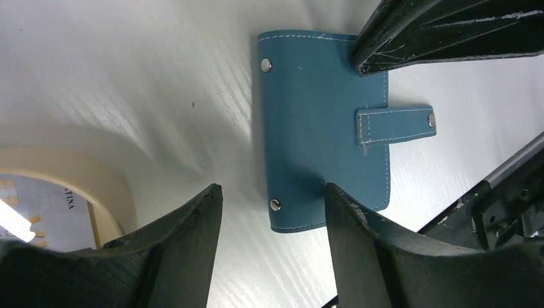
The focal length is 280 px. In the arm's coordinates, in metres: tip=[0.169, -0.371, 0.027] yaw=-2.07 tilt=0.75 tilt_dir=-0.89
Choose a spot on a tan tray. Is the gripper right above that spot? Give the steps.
Tan tray: pixel (77, 177)
Where the gripper would land: (272, 189)
Error right in the image ≈ -0.083 m
Error up in the image ≈ 0.021 m
Image right, in the arm's axes = (cos(yaw), sin(yaw)) = (cos(-2.07), sin(-2.07)) = (-0.479, -0.878)
Image up, in the arm's axes = (-sin(yaw), cos(yaw)) = (0.878, -0.479)
Move = error right × image right + error up × image up = -0.083 × (-0.479, -0.878) + 0.021 × (0.878, -0.479) = (0.058, 0.063) m
Goal = tip + move = (0.169, -0.371) + (0.058, 0.063) = (0.227, -0.308) m
Distance to move = √(0.058² + 0.063²) = 0.086 m
Lined up (within 0.02 m)? 0.086 ≥ 0.02, so no
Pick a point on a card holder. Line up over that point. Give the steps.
Card holder: pixel (324, 128)
Where the gripper would land: (272, 189)
Error right in the image ≈ 0.029 m
Error up in the image ≈ 0.032 m
Image right, in the arm's axes = (cos(yaw), sin(yaw)) = (cos(-2.07), sin(-2.07)) = (-0.479, -0.878)
Image up, in the arm's axes = (-sin(yaw), cos(yaw)) = (0.878, -0.479)
Move = error right × image right + error up × image up = 0.029 × (-0.479, -0.878) + 0.032 × (0.878, -0.479) = (0.014, -0.041) m
Goal = tip + move = (0.169, -0.371) + (0.014, -0.041) = (0.183, -0.412) m
Distance to move = √(0.014² + (-0.041)²) = 0.043 m
Already lined up (within 0.02 m)? 0.043 ≥ 0.02, so no
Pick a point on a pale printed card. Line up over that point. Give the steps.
Pale printed card: pixel (54, 215)
Where the gripper would land: (272, 189)
Error right in the image ≈ -0.102 m
Error up in the image ≈ -0.002 m
Image right, in the arm's axes = (cos(yaw), sin(yaw)) = (cos(-2.07), sin(-2.07)) = (-0.479, -0.878)
Image up, in the arm's axes = (-sin(yaw), cos(yaw)) = (0.878, -0.479)
Move = error right × image right + error up × image up = -0.102 × (-0.479, -0.878) + (-0.002) × (0.878, -0.479) = (0.047, 0.091) m
Goal = tip + move = (0.169, -0.371) + (0.047, 0.091) = (0.216, -0.280) m
Distance to move = √(0.047² + 0.091²) = 0.102 m
Already lined up (within 0.02 m)? 0.102 ≥ 0.02, so no
